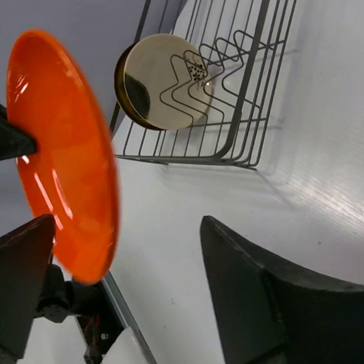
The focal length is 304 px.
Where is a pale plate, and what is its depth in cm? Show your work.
Position in the image: (163, 81)
Opposite edges: (168, 34), (168, 129)
Size in the image = 129 - 34 = 95 px
Actual size ≈ 14.9 cm
Depth = focal length × actual size / size in the image = 304 × 14.9 / 95 = 47.7 cm
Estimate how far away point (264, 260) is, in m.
0.09
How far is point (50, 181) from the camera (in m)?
0.24
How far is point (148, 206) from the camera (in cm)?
55.5
